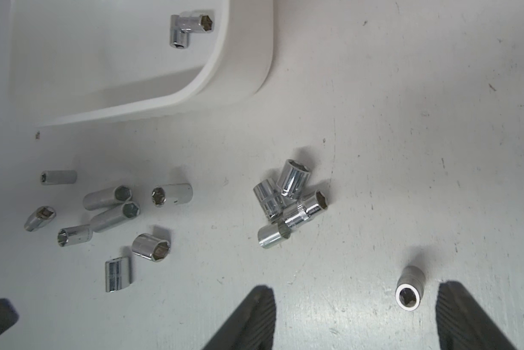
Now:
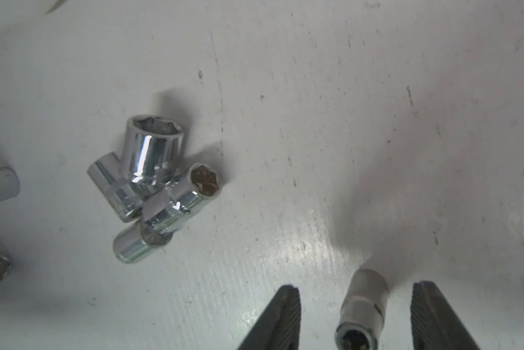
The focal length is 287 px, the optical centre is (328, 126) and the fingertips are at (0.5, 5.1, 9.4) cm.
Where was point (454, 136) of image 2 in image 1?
[467, 187]
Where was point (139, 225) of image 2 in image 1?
[277, 223]
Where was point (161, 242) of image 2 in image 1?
[286, 237]
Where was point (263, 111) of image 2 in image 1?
[358, 163]
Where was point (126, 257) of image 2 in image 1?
[263, 243]
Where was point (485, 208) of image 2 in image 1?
[485, 230]
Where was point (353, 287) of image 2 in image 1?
[403, 277]
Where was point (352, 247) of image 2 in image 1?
[403, 251]
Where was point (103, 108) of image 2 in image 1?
[260, 153]
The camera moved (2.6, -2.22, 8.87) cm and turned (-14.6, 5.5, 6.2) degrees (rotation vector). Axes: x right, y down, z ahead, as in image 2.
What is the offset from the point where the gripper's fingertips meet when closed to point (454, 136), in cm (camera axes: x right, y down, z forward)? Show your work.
Same point in image 1: (467, 187)
Lens distortion: small, but non-square pixels can throw off triangulation
Depth by eye ~ 9.4 cm
Right of the camera = (x - centre x) * depth / focal length = (454 - 328) * 9.4 / 287 = 4.1 cm
Down from the camera = (y - centre y) * depth / focal length = (136 - 126) * 9.4 / 287 = 0.3 cm
Offset = (right, down, depth) - fingertips = (4.1, 0.3, 9.4) - (0.5, 5.1, 9.4) = (3.6, -4.8, 0.0) cm
Is that point where the fingertips would close? no
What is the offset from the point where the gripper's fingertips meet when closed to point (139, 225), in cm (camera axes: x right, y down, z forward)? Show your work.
Same point in image 1: (277, 223)
Lens distortion: small
With the camera's turn undone = (277, 223) rotated by (14.6, -5.5, -6.2) degrees = (258, 154)
Parallax in x = 258 - 139 = 119 px
Pixels from centre = 258 - 328 = -70 px
Depth = (focal length * move right - pixels from centre * move ahead) / parallax = (287 * 2.6 - (-70) * 8.87) / 119 = (746.2 - (-620.9)) / 119 = 1367.1 / 119 = 11.5 cm
Right of the camera ~ -7.6 cm
Down from the camera ~ 3.7 cm
Offset = (right, down, depth) - fingertips = (-7.6, 3.7, 11.5) - (0.5, 5.1, 9.4) = (-8.1, -1.4, 2.1) cm
Is that point where the fingertips would close? no
